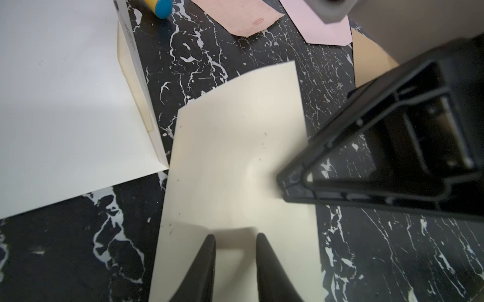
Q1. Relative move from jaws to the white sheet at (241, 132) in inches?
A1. right by 0.1, up by 1.8, forward by 1.5

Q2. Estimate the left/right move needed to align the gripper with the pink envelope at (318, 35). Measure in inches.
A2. right by 6.3

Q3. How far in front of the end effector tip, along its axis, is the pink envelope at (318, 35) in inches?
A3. 12.7

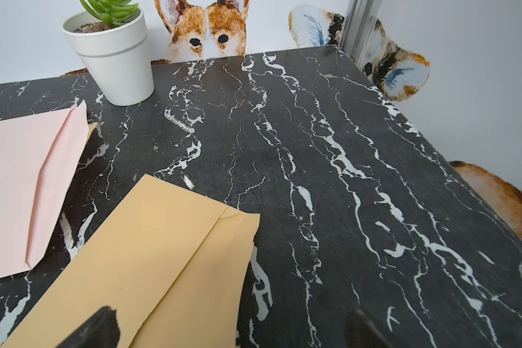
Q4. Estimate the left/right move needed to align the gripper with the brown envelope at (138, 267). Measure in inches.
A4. left by 2.9

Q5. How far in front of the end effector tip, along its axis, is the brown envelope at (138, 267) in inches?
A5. 2.8

